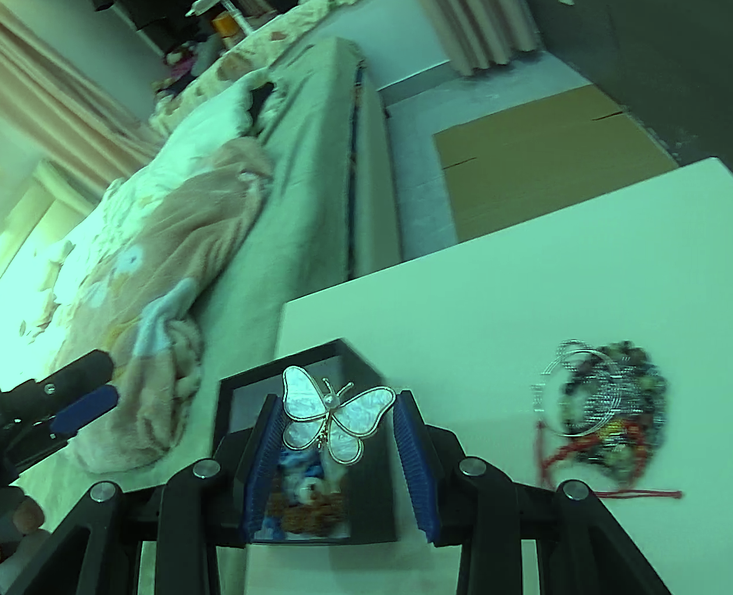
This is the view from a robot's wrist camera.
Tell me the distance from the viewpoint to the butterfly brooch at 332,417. ~11.8 cm
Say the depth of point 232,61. ~135.2 cm
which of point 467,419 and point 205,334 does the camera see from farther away Point 205,334
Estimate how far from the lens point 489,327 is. ~23.2 cm
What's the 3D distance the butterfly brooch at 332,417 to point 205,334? ~34.4 cm
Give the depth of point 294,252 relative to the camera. ~43.5 cm
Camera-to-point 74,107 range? ~124.6 cm
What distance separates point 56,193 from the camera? ~164.5 cm
